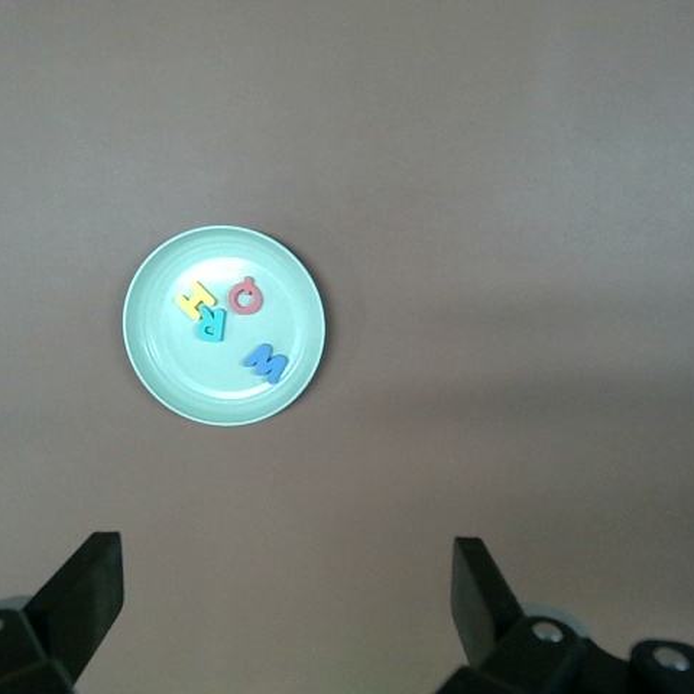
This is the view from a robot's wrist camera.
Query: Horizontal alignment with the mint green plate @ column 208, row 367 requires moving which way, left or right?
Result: I'm going with left.
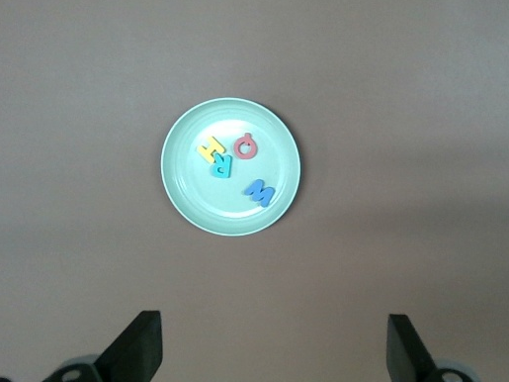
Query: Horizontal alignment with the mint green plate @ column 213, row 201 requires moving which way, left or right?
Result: I'm going with left.
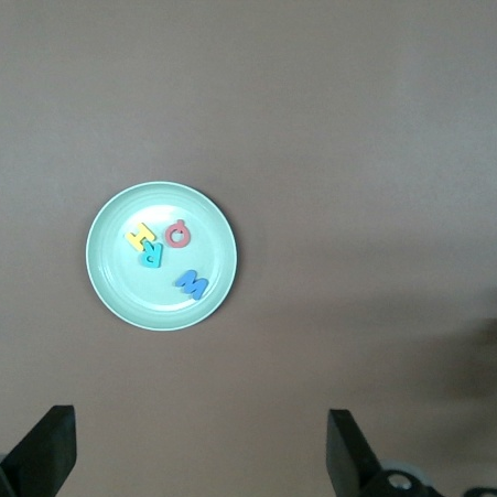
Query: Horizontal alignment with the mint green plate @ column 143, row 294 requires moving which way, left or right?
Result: I'm going with left.
